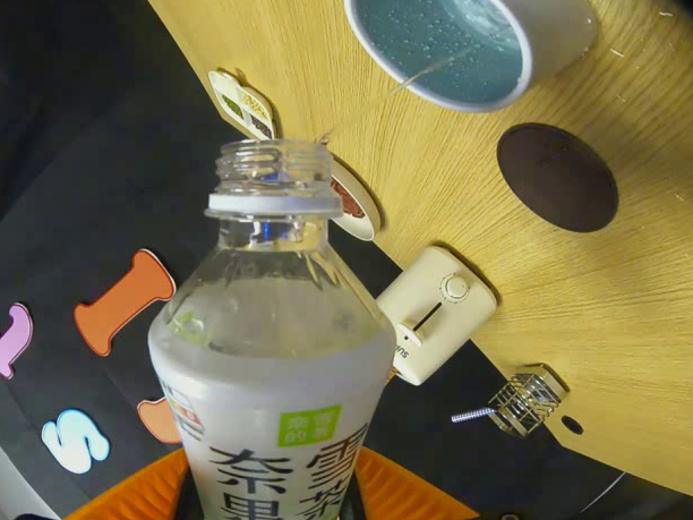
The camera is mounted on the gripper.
[INFO] the bottle seen at [273, 380] z distance from camera (inches): 2.6
[INFO] 3D dist the point at [454, 300] to the bottle seen at [273, 380] (inches): 14.8
[INFO] farther object (the dark round coaster seen at [556, 177] | the point at [473, 198]): point at [473, 198]
[INFO] Distance (the dark round coaster seen at [556, 177], the point at [555, 355]) (inches): 11.6
